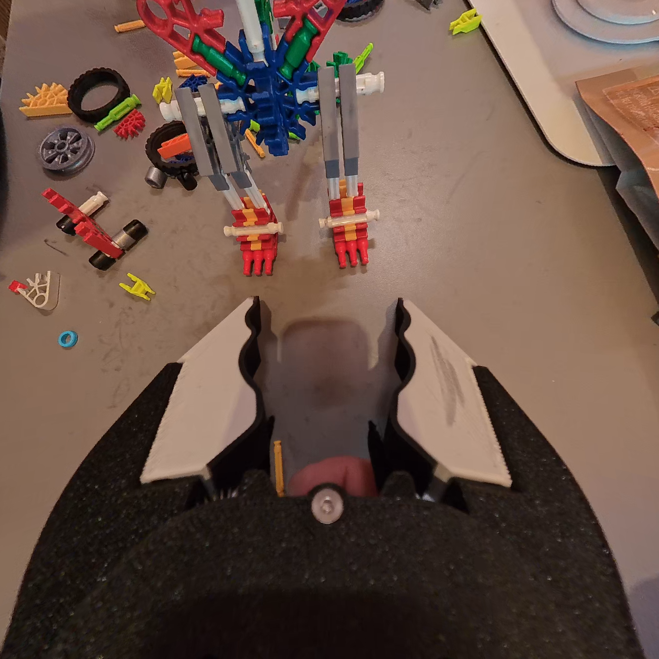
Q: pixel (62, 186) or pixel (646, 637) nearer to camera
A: Pixel (646, 637)
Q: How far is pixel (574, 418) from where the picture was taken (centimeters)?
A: 13.2cm
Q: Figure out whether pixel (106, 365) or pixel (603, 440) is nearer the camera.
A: Pixel (603, 440)
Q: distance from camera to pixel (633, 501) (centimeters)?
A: 12.2cm
